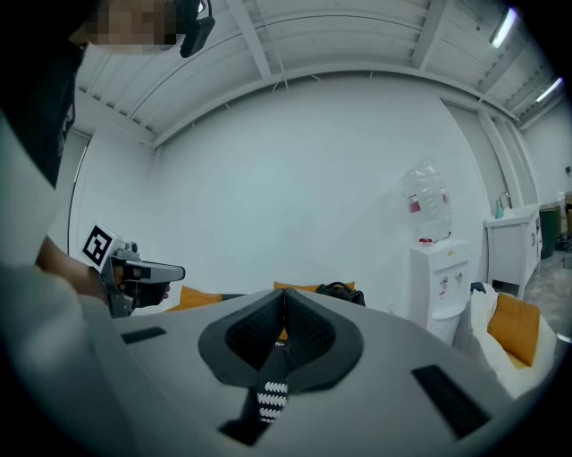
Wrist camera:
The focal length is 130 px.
Is it pixel [353, 130] or the backpack at [340, 292] that's farther from the camera?
Pixel [353, 130]
So is pixel [305, 235] further from the camera than 2 meters, would you say?
No
Which has more distance from the camera: pixel [189, 254] or pixel [386, 153]?
Pixel [189, 254]
Please report the distance between the lens and pixel [189, 187].
1.284 meters
From this vantage point, how far off is pixel [234, 217]?
1.109 meters
What distance separates pixel [189, 254] from pixel [189, 187]?
0.731 meters
depth from camera for pixel [254, 215]
1.069 meters
how far apart the backpack at [340, 292] and pixel [305, 235]
0.467 meters
